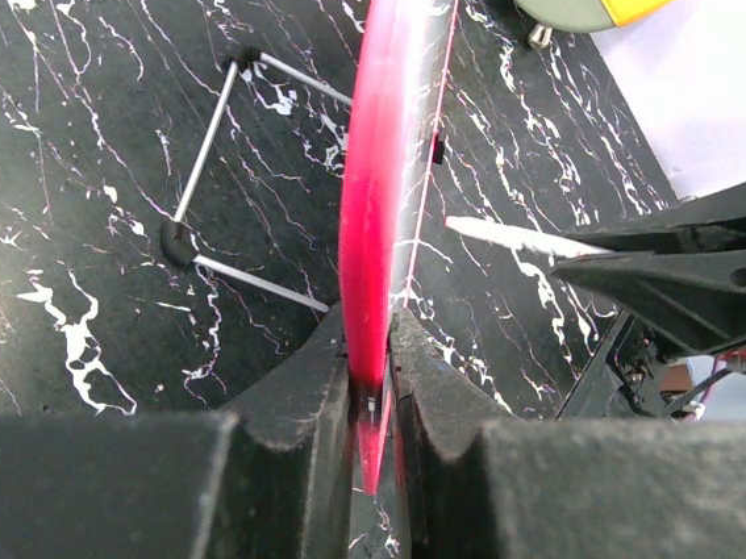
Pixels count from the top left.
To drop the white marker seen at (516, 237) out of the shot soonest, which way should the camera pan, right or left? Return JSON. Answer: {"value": "left"}
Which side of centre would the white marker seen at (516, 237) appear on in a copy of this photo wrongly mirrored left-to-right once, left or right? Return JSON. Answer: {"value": "left"}
